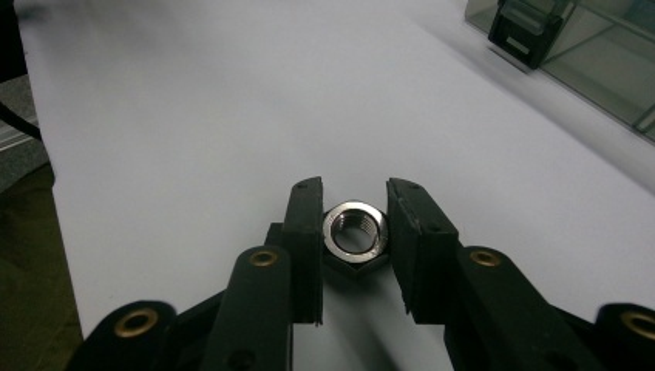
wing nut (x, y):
No wing nut in this image
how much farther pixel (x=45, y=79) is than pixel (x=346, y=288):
67 mm
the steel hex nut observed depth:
101 mm
